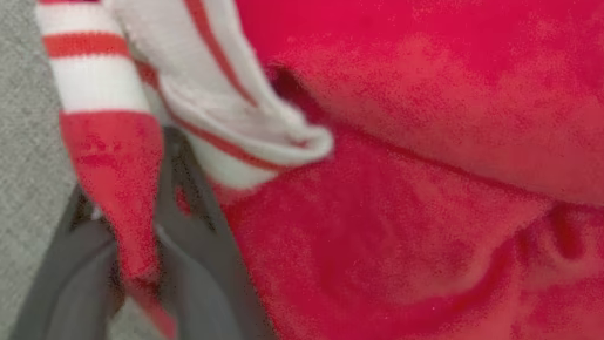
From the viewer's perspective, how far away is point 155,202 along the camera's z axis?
8.4 centimetres

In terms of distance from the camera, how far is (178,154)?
3.67 inches

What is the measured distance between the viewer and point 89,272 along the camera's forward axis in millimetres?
73

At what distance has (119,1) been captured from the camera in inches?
3.13

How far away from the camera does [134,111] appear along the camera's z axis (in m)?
0.085

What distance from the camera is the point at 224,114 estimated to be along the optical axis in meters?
0.096

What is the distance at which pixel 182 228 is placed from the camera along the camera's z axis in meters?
0.079

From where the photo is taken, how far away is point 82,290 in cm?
7.0
